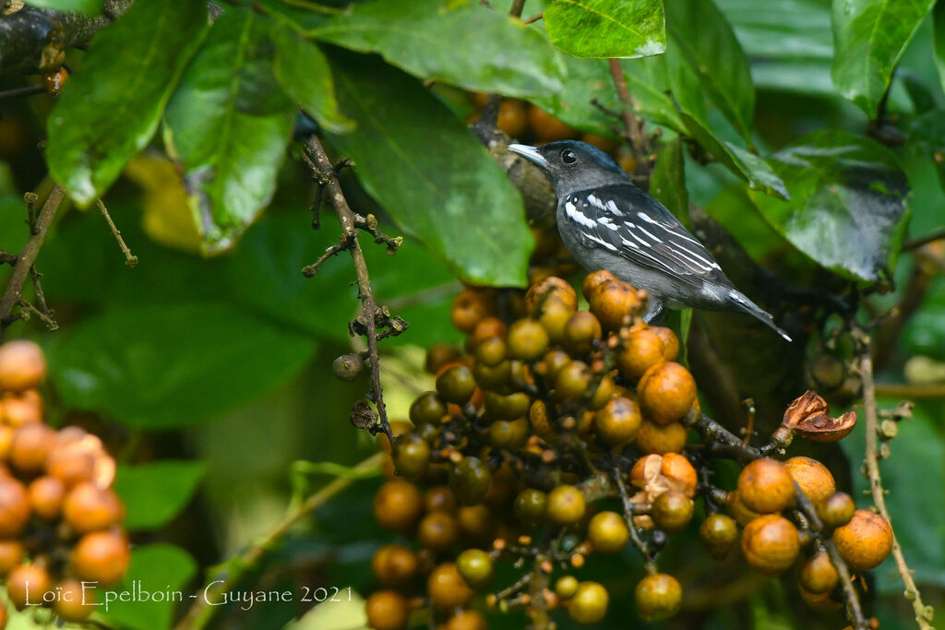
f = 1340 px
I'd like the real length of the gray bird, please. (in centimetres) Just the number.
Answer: 14.9
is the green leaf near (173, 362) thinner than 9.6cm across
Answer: Yes.
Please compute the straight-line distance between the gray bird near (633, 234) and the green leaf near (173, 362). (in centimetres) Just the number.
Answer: 24.0
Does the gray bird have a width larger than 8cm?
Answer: No.
